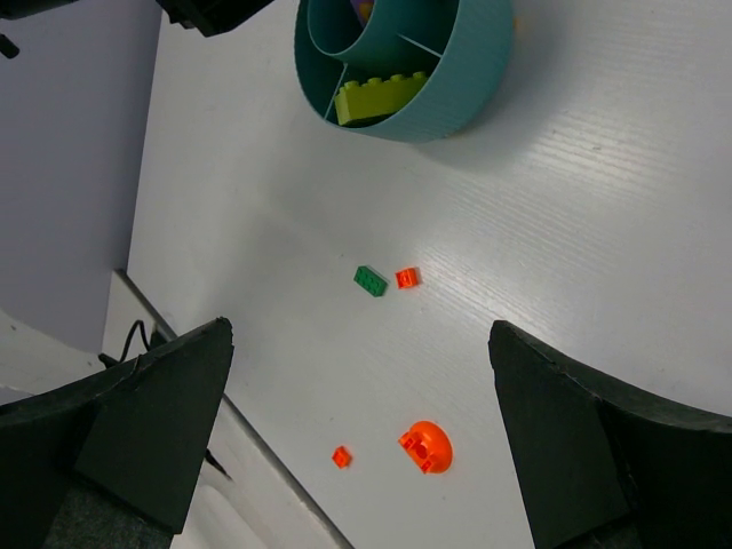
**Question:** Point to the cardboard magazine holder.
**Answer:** I can't find the cardboard magazine holder in this picture.

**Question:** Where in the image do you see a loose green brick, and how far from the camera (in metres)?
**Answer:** <370, 279>, 0.427 metres

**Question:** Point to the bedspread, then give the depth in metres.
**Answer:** I'd need a view that shows the bedspread, and this one doesn't.

